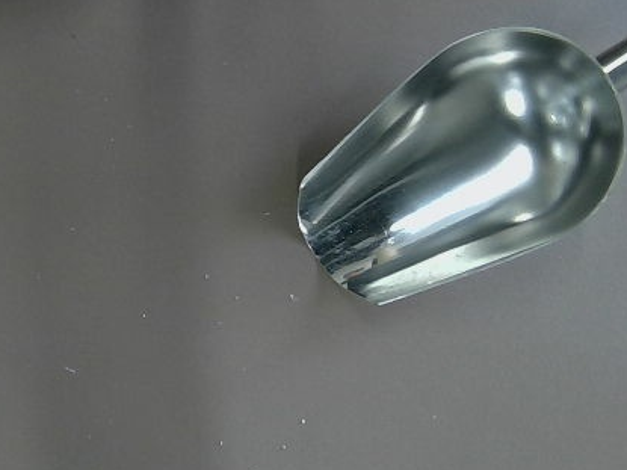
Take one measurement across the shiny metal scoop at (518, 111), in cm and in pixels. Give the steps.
Real size: about 9.6 cm
Edge pixels: (488, 30), (564, 232)
Size in the image = sqrt((564 - 488)^2 + (232 - 30)^2) = 216 px
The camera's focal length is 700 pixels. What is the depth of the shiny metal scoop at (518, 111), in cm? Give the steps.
Depth = focal length * real size / size in the image = 700 * 9.6 / 216 = 31.1 cm
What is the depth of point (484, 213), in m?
0.318
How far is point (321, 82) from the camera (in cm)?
34.5
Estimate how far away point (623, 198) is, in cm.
34.0
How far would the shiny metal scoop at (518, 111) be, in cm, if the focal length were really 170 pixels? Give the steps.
Depth = focal length * real size / size in the image = 170 * 9.6 / 216 = 7.6 cm
